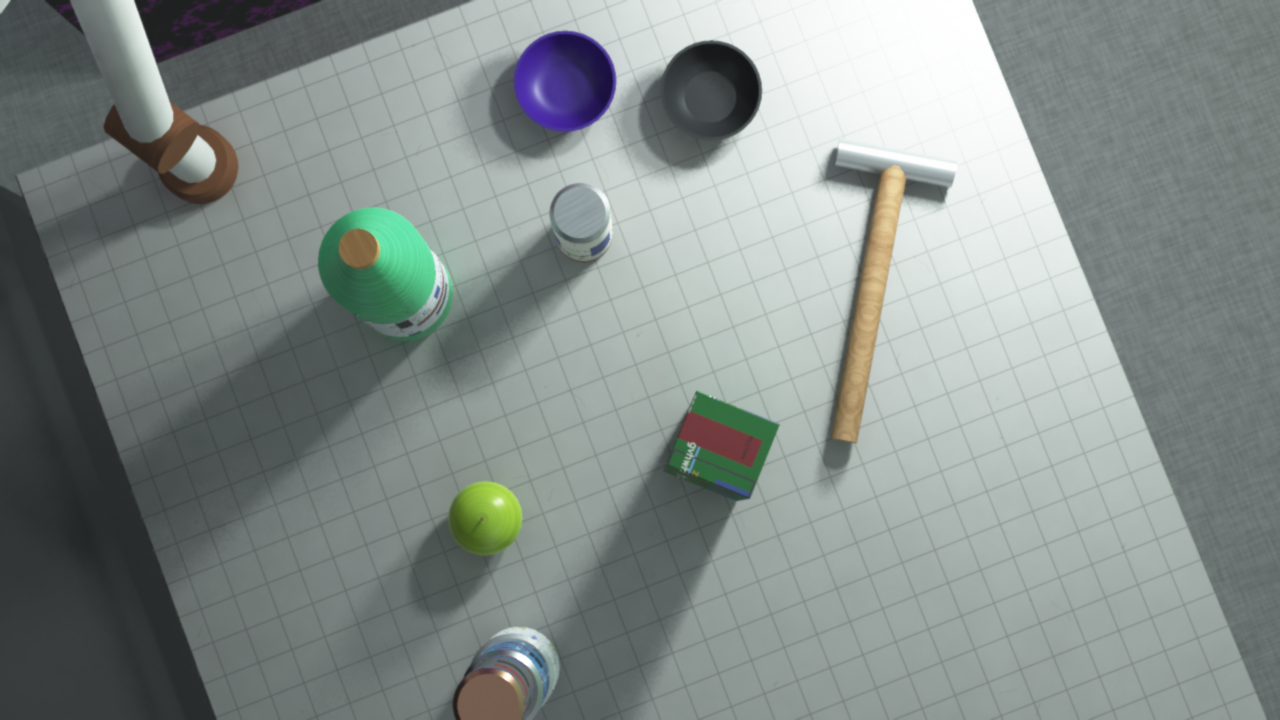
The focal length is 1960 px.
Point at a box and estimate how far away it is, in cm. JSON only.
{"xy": [721, 447], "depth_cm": 160.1}
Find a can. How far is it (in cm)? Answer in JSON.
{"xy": [581, 222], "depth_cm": 169.7}
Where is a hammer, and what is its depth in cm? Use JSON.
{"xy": [877, 262], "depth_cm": 180.4}
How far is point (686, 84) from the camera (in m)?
1.838
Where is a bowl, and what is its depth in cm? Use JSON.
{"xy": [565, 81], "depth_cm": 183.9}
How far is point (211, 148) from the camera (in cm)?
180.1
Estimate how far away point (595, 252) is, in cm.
177.8
